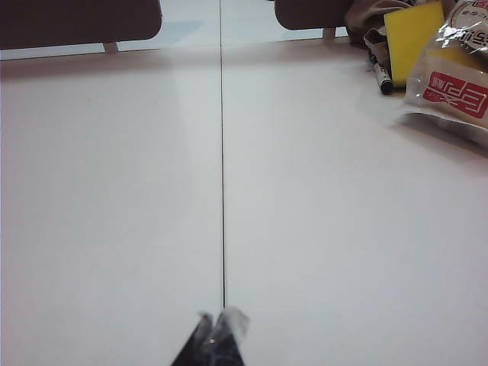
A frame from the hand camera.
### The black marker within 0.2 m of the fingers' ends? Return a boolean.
False

